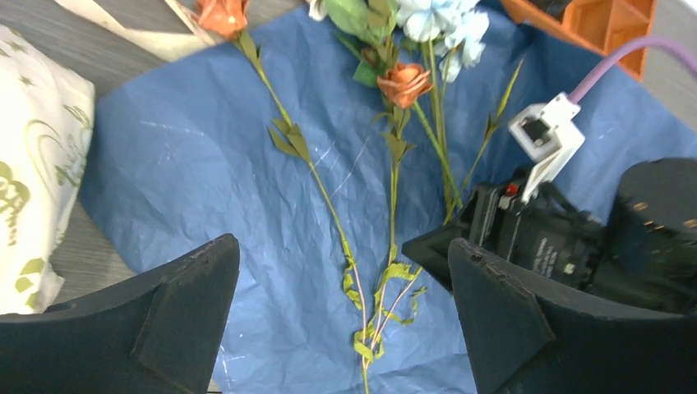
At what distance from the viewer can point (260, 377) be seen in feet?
1.126

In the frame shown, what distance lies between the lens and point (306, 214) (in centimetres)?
34.4

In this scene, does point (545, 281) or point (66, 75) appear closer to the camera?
point (545, 281)

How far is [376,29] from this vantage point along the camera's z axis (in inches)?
13.41

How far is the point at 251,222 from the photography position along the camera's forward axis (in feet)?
1.019

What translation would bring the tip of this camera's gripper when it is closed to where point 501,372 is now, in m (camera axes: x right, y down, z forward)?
(0.045, 0.030, -0.053)

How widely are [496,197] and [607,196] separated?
0.167 metres

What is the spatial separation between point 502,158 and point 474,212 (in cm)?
18.9

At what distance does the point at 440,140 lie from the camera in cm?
39.7

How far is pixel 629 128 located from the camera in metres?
0.330

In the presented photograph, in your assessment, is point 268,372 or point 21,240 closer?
point 21,240

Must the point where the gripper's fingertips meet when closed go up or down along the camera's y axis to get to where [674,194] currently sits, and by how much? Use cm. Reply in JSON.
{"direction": "up", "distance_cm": 2.0}

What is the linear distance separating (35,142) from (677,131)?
0.499m

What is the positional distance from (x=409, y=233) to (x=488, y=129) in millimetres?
165

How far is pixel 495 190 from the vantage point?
0.267 meters

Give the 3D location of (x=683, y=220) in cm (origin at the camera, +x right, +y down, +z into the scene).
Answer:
(17.3, 1.1, 18.1)

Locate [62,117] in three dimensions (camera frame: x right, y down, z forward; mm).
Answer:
(-189, -54, 232)

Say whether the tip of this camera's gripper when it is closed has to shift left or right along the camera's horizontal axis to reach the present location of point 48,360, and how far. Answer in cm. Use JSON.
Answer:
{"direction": "left", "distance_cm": 4.5}

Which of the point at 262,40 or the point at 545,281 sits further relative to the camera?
the point at 262,40

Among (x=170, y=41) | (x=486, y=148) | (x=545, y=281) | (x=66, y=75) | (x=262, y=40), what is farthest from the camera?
(x=486, y=148)

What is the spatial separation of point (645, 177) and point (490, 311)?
167 mm

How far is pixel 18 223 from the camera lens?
210 mm

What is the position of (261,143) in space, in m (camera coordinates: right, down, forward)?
(-0.077, -0.050, 0.317)

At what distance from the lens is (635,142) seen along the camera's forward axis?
33.2 cm

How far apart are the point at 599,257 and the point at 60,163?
370 millimetres

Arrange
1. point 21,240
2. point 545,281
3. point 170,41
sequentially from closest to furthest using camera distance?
point 545,281
point 21,240
point 170,41

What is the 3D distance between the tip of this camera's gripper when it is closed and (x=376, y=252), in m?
0.246
